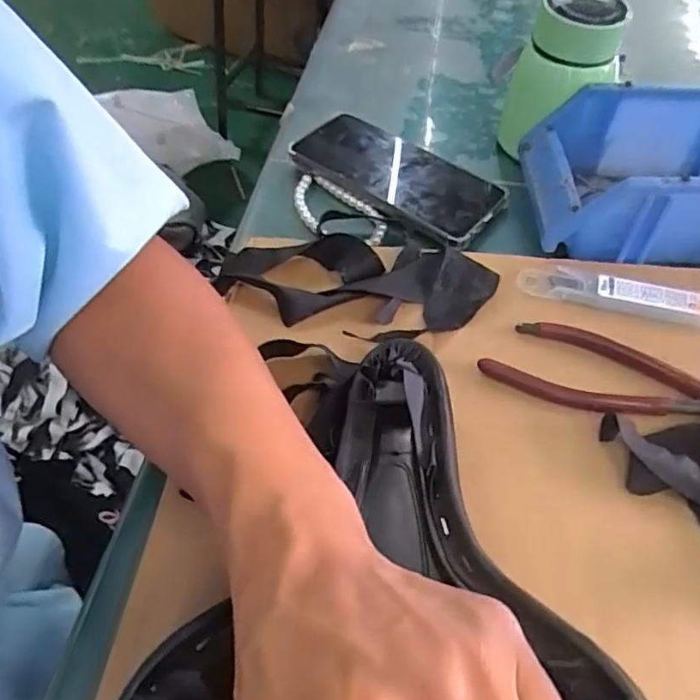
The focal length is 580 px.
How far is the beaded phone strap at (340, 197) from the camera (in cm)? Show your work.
Opposite edges: (293, 189), (382, 241)
Actual span across the view ≈ 7.5 cm
Span in the image = √((382 - 293)² + (241 - 189)²) = 103 px
Distance from the camera = focal length · actual span / span in the image = 580 · 7.5 / 103 = 42.2 cm
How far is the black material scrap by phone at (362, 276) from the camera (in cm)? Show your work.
Opposite edges: (217, 276), (497, 287)
Actual span across the view ≈ 17.6 cm
Span in the image = √((497 - 217)² + (287 - 276)²) = 280 px
Distance from the camera = focal length · actual span / span in the image = 580 · 17.6 / 280 = 36.5 cm
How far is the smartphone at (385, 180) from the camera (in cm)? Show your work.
Opposite edges: (303, 136), (488, 224)
Actual span across the view ≈ 15.6 cm
Span in the image = √((488 - 303)² + (224 - 136)²) = 205 px
Distance from the camera = focal length · actual span / span in the image = 580 · 15.6 / 205 = 44.1 cm
